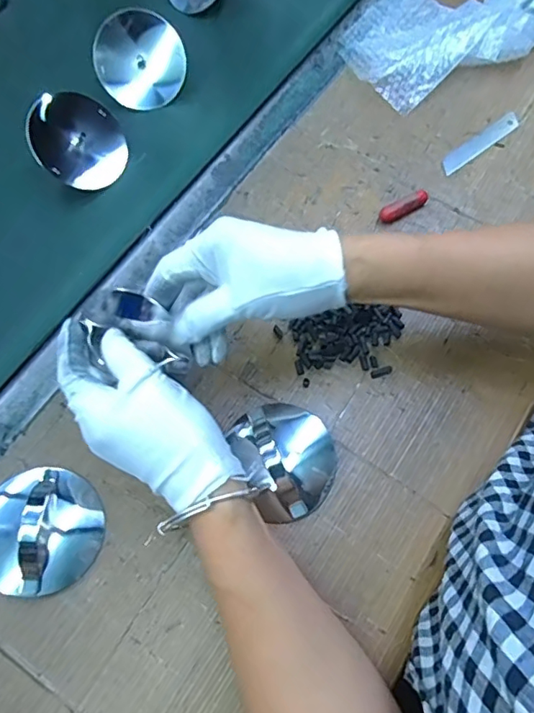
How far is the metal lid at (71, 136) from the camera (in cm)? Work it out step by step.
Edges: (27, 142), (126, 142)
Actual size ≈ 8.9 cm
Size in pixels = 126 − 27 = 99 px
Focal length ≈ 520 px
Depth = focal length × actual size ÷ size in pixels = 520 × 8.9 ÷ 99 = 46.7 cm
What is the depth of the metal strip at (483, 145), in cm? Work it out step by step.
Edges: (442, 169), (517, 118)
Actual size ≈ 8.7 cm
Size in pixels = √((517 − 442)² + (169 − 118)²) = 91 px
Depth = focal length × actual size ÷ size in pixels = 520 × 8.7 ÷ 91 = 49.7 cm
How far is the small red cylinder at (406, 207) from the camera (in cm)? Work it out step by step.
Edges: (378, 220), (428, 195)
Actual size ≈ 5.0 cm
Size in pixels = √((428 − 378)² + (220 − 195)²) = 56 px
Depth = focal length × actual size ÷ size in pixels = 520 × 5.0 ÷ 56 = 46.4 cm
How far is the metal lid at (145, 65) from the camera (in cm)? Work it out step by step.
Edges: (139, 7), (139, 111)
Actual size ≈ 10.1 cm
Size in pixels = 111 − 7 = 104 px
Depth = focal length × actual size ÷ size in pixels = 520 × 10.1 ÷ 104 = 50.5 cm
